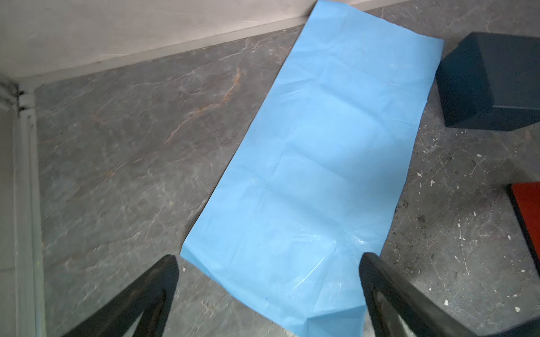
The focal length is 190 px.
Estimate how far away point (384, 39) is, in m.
0.388
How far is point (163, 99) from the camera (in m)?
0.330
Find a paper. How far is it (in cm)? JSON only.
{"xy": [301, 206], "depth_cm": 29.8}
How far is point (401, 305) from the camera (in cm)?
6.8
